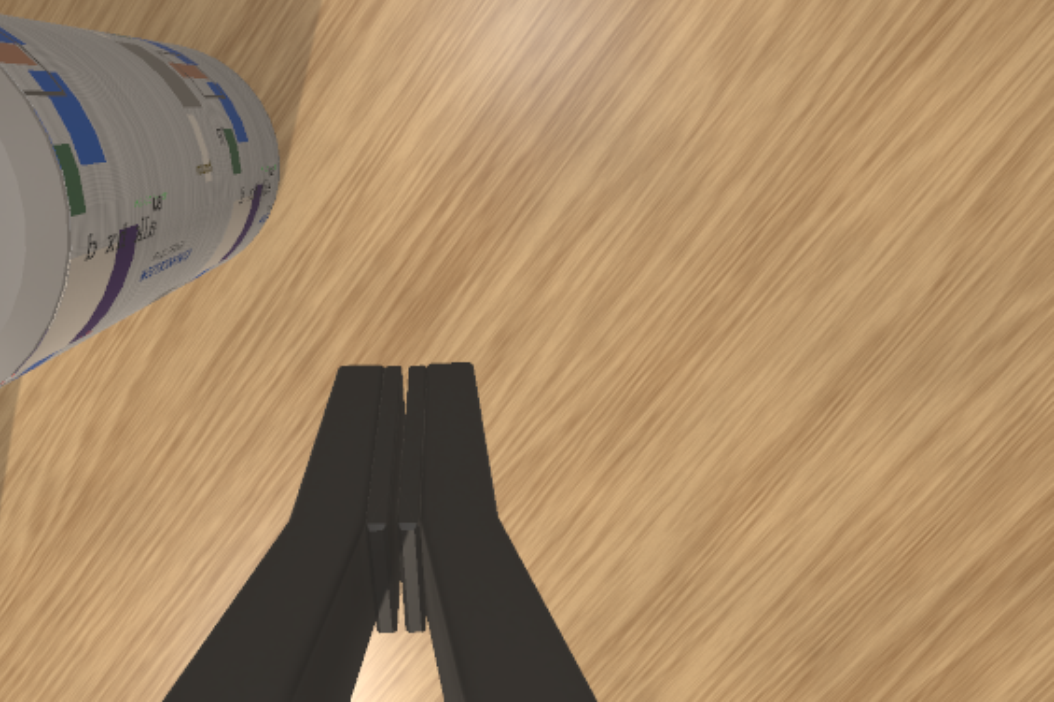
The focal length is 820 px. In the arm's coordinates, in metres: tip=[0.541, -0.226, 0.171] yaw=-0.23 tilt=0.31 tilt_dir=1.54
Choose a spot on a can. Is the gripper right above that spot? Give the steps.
Can: pixel (34, 191)
Where the gripper would land: (462, 253)
Error right in the picture ≈ -0.055 m
Error up in the picture ≈ 0.032 m
Picture right, in the arm's axes = (cos(yaw), sin(yaw)) = (cos(-0.23), sin(-0.23)) = (0.974, -0.228)
Picture up, in the arm's axes = (-sin(yaw), cos(yaw)) = (0.228, 0.974)
Move = error right × picture right + error up × picture up = -0.055 × (0.974, -0.228) + 0.032 × (0.228, 0.974) = (-0.046, 0.044) m
Goal = tip + move = (0.541, -0.226) + (-0.046, 0.044) = (0.495, -0.182) m
Distance to move = √((-0.046)² + 0.044²) = 0.064 m
Lined up (within 0.02 m)? 0.064 ≥ 0.02, so no
